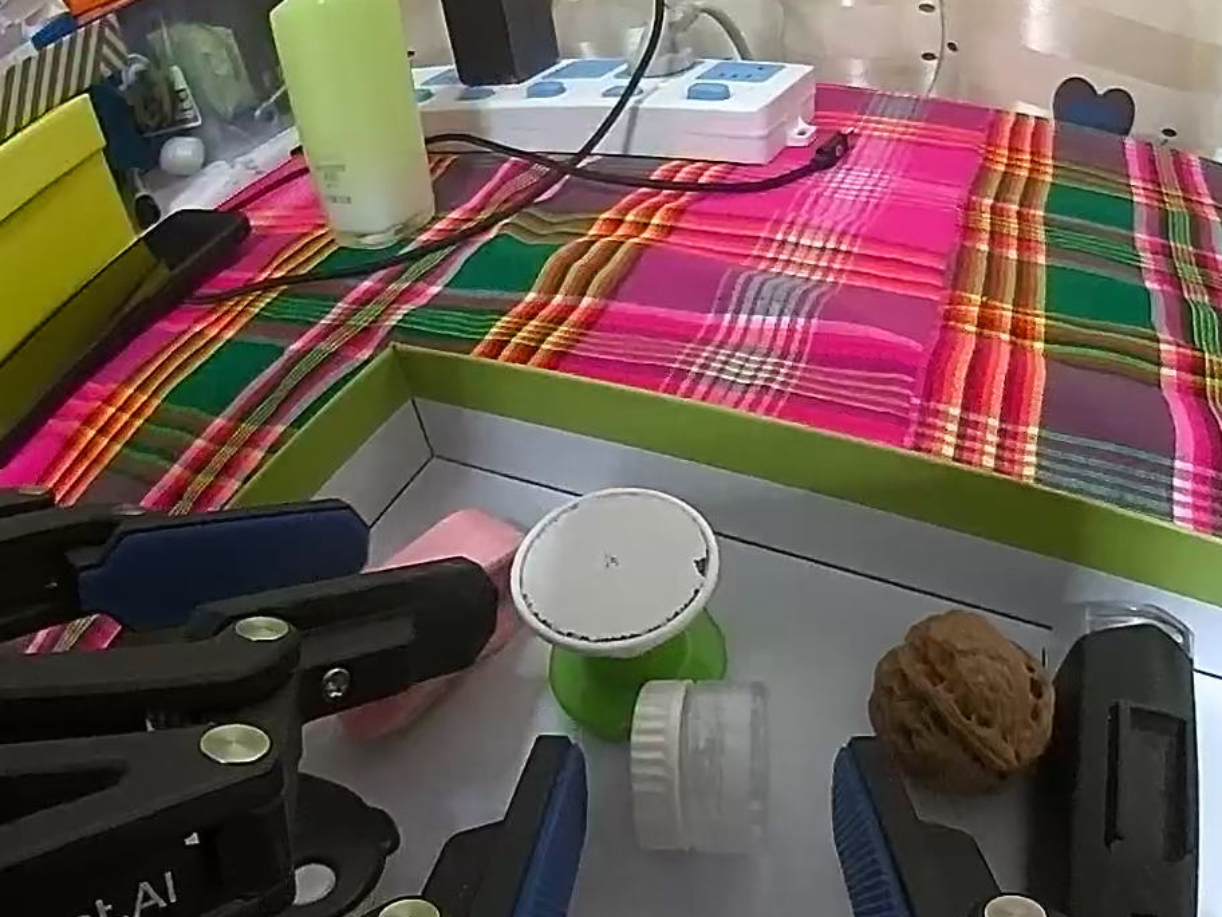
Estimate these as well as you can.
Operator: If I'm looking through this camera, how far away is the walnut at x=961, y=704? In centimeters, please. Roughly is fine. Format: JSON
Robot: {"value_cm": 12}
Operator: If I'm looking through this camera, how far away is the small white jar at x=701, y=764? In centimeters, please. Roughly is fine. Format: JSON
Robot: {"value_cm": 11}
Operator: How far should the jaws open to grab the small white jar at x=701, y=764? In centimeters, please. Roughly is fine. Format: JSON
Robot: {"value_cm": 2}
